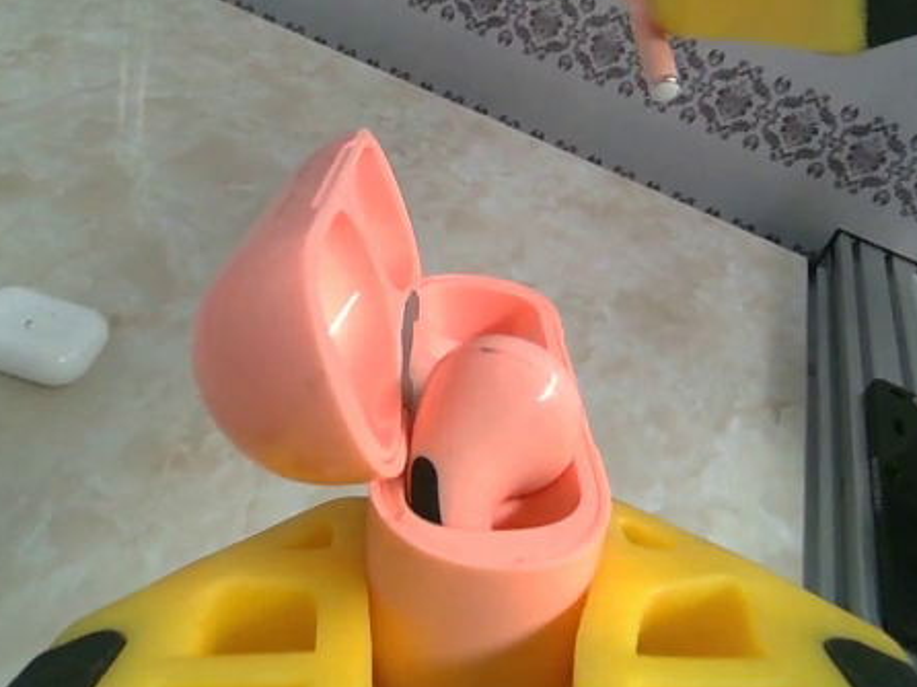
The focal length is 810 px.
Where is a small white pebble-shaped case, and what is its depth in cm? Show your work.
Pixel: (23, 334)
Endpoints: (16, 375), (43, 295)
Size in pixels = sqrt((43 - 16)^2 + (375 - 295)^2) = 84 px
Real size: about 3.9 cm
Depth = focal length * real size / size in pixels = 810 * 3.9 / 84 = 37.6 cm
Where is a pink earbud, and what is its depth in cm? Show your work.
Pixel: (500, 416)
Endpoints: (416, 415), (571, 454)
Size in pixels = sqrt((571 - 416)^2 + (454 - 415)^2) = 160 px
Real size: about 1.5 cm
Depth = focal length * real size / size in pixels = 810 * 1.5 / 160 = 7.6 cm
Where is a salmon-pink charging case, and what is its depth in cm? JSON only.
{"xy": [311, 313], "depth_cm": 6.2}
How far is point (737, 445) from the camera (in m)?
0.46
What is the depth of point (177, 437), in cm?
35.9
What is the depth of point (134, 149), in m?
0.52
